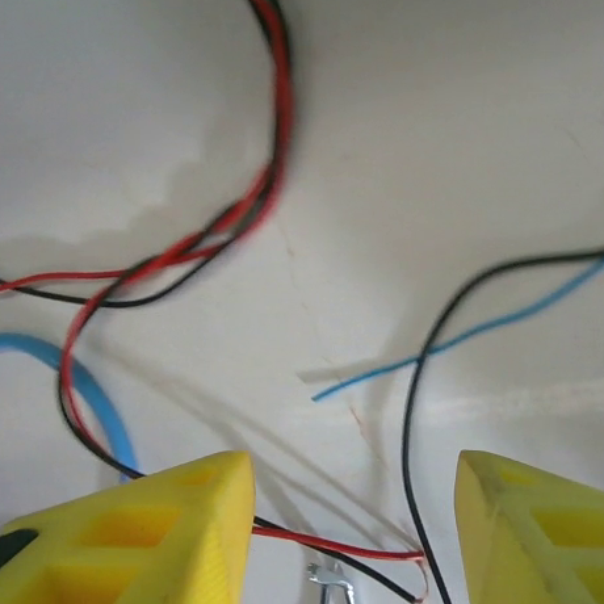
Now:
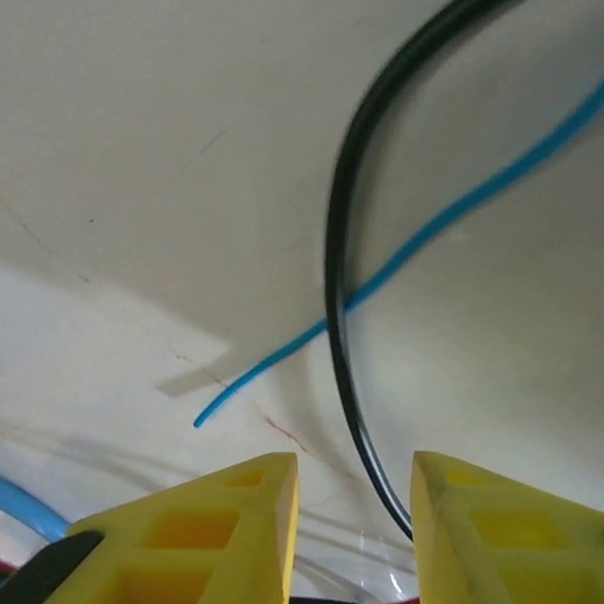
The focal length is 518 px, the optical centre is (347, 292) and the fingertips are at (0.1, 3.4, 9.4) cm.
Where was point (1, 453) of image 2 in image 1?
[141, 397]
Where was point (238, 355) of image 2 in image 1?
[359, 365]
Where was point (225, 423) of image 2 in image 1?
[325, 405]
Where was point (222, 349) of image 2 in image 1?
[353, 361]
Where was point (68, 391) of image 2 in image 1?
[236, 365]
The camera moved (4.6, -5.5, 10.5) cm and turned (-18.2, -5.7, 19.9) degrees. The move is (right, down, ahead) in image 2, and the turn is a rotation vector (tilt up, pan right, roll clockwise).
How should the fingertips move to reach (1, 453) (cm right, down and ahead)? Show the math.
Same point in image 1: (141, 397)
Lens distortion: small
Without the rotation = (141, 397) rotated by (18.2, 5.7, -19.9) degrees = (220, 285)
Disparity in x = 220 − 1 = 219 px
Pixels from centre = 220 − 347 = -127 px
Depth = (focal length × move right − pixels from centre × move ahead) ÷ disparity = (518 × 4.6 − (-127) × 10.5) ÷ 219 = (2382.8 − (-1333.5)) ÷ 219 = 3716.3 ÷ 219 = 17.0 cm
Right of the camera = (x − centre x) × depth ÷ focal length = (1 − 347) × 17.0 ÷ 518 = -11.4 cm
Down from the camera = (y − centre y) × depth ÷ focal length = (453 − 292) × 17.0 ÷ 518 = 5.3 cm
Offset = (right, down, depth) − fingertips = (-11.4, 5.3, 17.0) − (0.1, 3.4, 9.4) = (-11.5, 1.9, 7.6) cm
Between the fingers? no
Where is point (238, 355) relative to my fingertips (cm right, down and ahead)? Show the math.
Same point in image 1: (359, 365)
Lens distortion: small
Without the rotation = (359, 365) rotated by (18.2, 5.7, -19.9) degrees = (406, 184)
Disparity in y = 184 − 355 = -171 px
Pixels from centre = 184 − 292 = -108 px
Depth = (focal length × move down − pixels from centre × move ahead) ÷ disparity = (518 × (-5.5) − (-108) × 10.5) ÷ (-171) = (-2849 − (-1134)) ÷ (-171) = -1715 ÷ (-171) = 10.0 cm
Right of the camera = (x − centre x) × depth ÷ focal length = (238 − 347) × 10.0 ÷ 518 = -2.1 cm
Down from the camera = (y − centre y) × depth ÷ focal length = (355 − 292) × 10.0 ÷ 518 = 1.2 cm
Offset = (right, down, depth) − fingertips = (-2.1, 1.2, 10.0) − (0.1, 3.4, 9.4) = (-2.2, -2.2, 0.6) cm
Between the fingers? no
